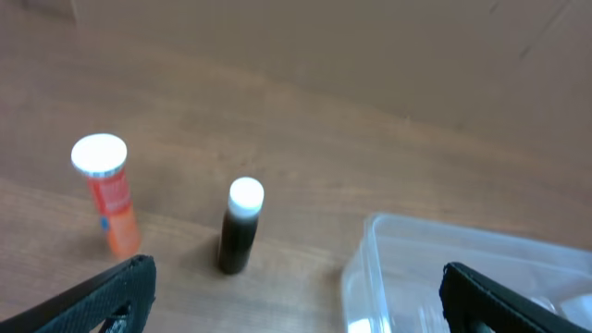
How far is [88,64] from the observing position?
0.50 meters

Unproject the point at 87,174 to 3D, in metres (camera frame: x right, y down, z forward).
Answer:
(-0.148, 0.005, 0.209)

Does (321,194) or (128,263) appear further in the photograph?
(321,194)

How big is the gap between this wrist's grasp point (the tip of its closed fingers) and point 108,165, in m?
0.18

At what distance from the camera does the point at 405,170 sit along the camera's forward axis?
0.52 metres

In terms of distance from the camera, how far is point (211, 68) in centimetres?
58.2

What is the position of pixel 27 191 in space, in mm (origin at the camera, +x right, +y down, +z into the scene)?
(-292, 26, 321)

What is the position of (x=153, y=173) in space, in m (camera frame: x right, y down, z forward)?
(-0.183, 0.008, 0.379)

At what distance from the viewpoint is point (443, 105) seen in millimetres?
622

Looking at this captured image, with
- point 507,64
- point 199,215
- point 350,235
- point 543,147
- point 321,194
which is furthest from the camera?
point 543,147

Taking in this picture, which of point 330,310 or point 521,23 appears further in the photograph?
point 521,23

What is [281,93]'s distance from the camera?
585mm

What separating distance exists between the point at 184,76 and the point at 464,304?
56.4 centimetres

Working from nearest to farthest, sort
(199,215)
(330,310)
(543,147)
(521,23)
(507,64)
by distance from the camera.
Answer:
(330,310) < (199,215) < (521,23) < (507,64) < (543,147)

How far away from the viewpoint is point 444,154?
0.58 meters

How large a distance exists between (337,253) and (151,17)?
0.53 metres

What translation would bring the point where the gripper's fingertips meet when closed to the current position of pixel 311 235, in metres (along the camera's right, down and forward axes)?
(0.018, 0.051, 0.281)

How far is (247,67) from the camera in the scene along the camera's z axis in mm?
605

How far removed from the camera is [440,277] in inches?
14.99

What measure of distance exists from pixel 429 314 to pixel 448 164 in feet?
1.02

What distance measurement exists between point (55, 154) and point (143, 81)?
0.19 metres

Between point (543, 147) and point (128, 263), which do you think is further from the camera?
point (543, 147)

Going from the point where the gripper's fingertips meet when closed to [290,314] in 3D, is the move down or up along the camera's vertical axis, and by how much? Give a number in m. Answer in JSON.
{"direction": "down", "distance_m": 0.116}

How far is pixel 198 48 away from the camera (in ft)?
1.92

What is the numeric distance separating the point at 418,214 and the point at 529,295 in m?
0.17

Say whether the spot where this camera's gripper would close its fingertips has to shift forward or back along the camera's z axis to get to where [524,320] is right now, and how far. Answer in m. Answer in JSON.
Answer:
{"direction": "back", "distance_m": 0.033}

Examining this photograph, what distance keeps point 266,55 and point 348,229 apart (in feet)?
1.23
